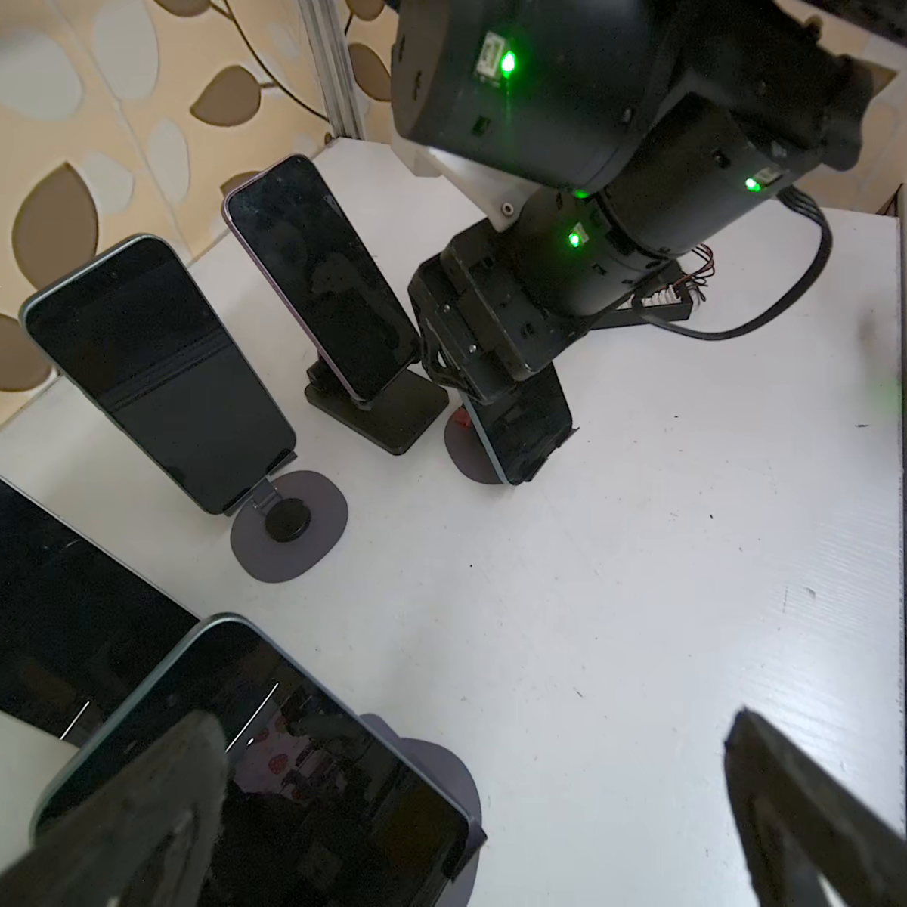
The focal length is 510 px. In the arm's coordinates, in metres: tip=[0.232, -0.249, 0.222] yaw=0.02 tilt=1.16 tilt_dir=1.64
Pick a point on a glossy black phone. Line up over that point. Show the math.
Glossy black phone: at (317, 784)
Where the gripper would land: (517, 844)
Gap right in the picture: about -0.065 m
Gap up in the picture: about 0.009 m
Picture right, in the arm's axes = (cos(yaw), sin(yaw)) = (cos(0.02), sin(0.02)) = (1.000, 0.020)
Picture up, in the arm's axes = (-sin(yaw), cos(yaw)) = (-0.020, 1.000)
Move = gap right * picture right + gap up * picture up = -0.065 * (1.000, 0.020) + 0.009 * (-0.020, 1.000) = (-0.065, 0.008) m
Target = tip + move = (0.232, -0.249) + (-0.065, 0.008) = (0.167, -0.241) m
Distance to move = sqrt((-0.065)^2 + 0.008^2) = 0.065 m
Already lined up (within 0.02 m)? 0.065 >= 0.02, so no
